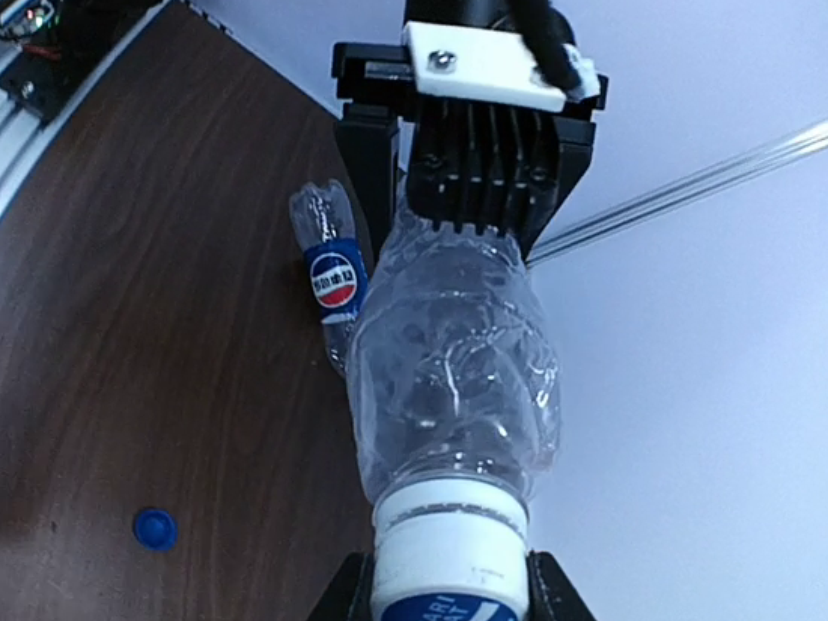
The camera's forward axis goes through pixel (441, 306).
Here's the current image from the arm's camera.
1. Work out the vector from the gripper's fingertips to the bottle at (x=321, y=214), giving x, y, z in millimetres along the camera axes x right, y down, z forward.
(-122, -146, 406)
